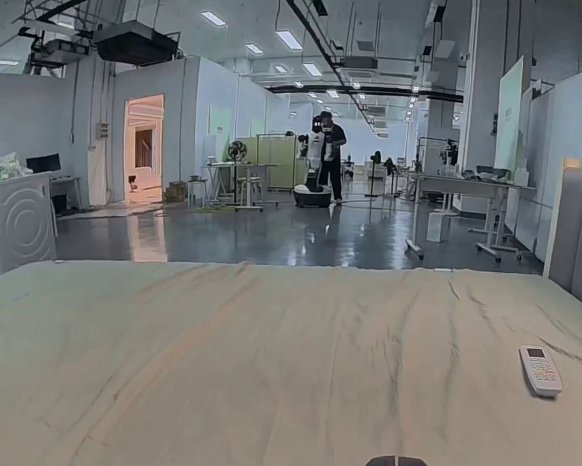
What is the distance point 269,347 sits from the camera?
0.578 metres

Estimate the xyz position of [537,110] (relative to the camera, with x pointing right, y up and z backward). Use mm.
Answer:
(2491, 1469, -3169)

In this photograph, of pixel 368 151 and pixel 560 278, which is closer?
pixel 560 278

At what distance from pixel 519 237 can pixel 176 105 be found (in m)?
6.534

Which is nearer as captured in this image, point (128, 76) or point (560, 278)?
point (560, 278)

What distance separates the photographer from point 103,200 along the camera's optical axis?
7.305 m

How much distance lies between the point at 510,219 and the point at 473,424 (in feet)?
13.934

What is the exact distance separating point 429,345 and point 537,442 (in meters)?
0.267

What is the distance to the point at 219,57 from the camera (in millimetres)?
7496

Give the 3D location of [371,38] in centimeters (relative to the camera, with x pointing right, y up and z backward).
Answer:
(143.0, 422.3, -708.8)

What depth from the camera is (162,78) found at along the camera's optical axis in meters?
7.004

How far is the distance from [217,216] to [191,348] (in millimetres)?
4990

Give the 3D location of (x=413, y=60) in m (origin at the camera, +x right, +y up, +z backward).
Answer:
(2.284, 3.720, -6.882)

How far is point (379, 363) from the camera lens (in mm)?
510

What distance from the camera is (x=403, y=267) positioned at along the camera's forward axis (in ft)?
9.028

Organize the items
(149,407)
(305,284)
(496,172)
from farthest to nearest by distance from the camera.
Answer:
(496,172), (305,284), (149,407)

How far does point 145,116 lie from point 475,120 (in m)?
6.381

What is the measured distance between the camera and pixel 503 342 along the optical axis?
0.535 m

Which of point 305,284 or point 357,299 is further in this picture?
point 305,284

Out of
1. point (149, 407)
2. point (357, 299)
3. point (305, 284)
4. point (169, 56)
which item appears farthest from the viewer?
point (169, 56)

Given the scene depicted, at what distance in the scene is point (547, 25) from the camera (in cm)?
500.2

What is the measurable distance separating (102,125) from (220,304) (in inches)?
310.19

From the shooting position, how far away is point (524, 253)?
3070 mm
